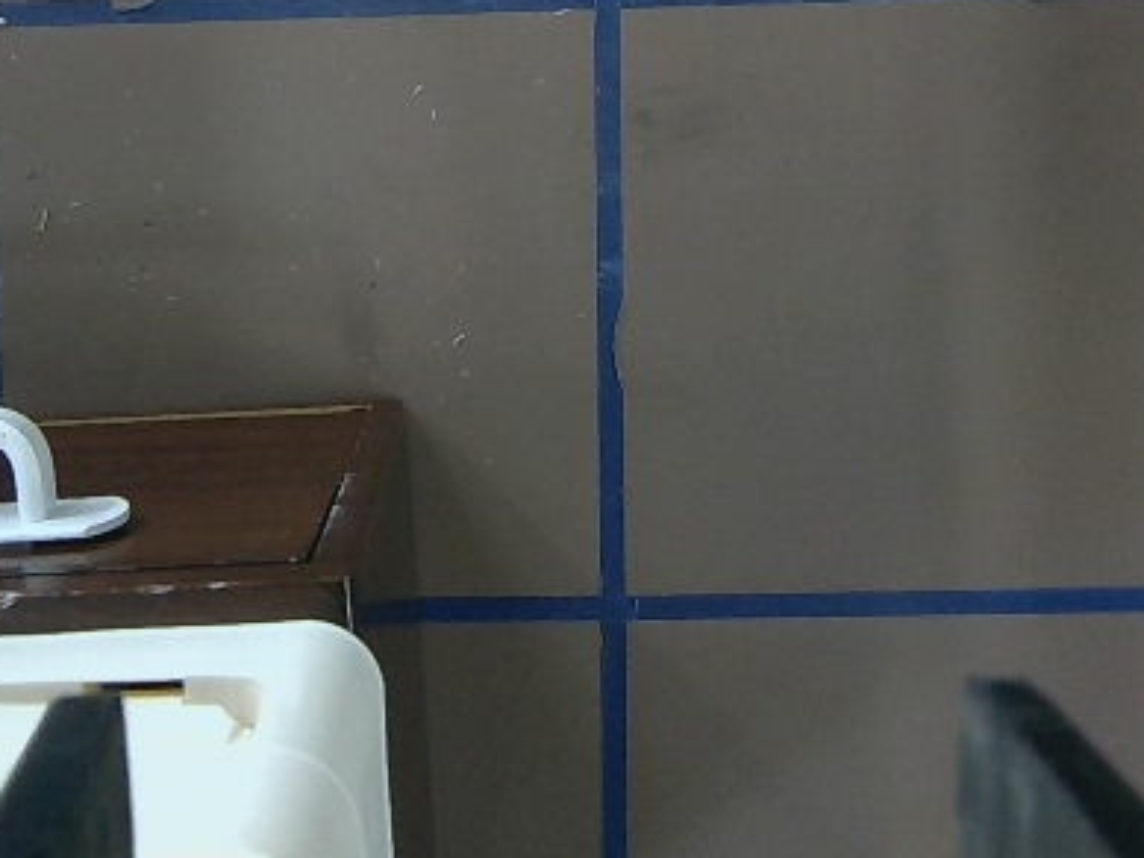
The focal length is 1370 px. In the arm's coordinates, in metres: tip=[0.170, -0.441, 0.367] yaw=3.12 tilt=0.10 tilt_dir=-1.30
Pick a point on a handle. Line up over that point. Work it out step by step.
Handle: at (45, 518)
Where the gripper would land: (501, 366)
Error right in the picture ~ -0.133 m
Error up in the picture ~ -0.025 m
Picture right, in the arm's axes = (cos(yaw), sin(yaw)) = (cos(3.12), sin(3.12)) = (-1.000, 0.022)
Picture up, in the arm's axes = (-sin(yaw), cos(yaw)) = (-0.022, -1.000)
Move = error right * picture right + error up * picture up = -0.133 * (-1.000, 0.022) + (-0.025) * (-0.022, -1.000) = (0.134, 0.022) m
New position = tip + move = (0.170, -0.441) + (0.134, 0.022) = (0.304, -0.419) m
Distance to move = sqrt(0.134**2 + 0.022**2) = 0.136 m
Lined up already (within 0.02 m)? 0.136 >= 0.02, so no
